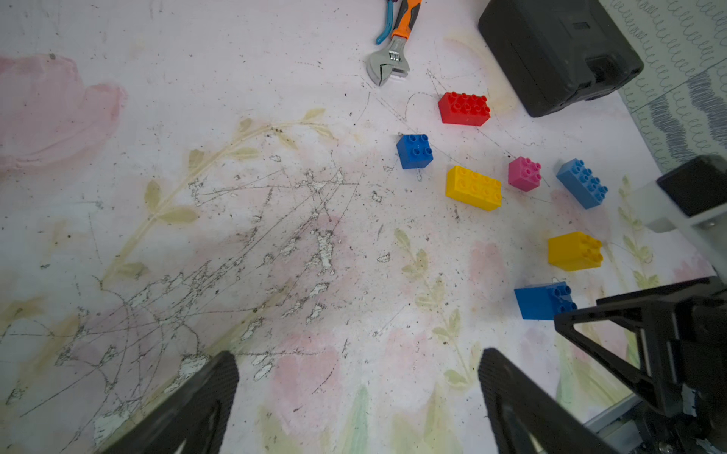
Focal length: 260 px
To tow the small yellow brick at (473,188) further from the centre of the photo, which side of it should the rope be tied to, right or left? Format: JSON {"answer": "right"}
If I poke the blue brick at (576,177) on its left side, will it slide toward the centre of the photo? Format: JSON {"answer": "no"}
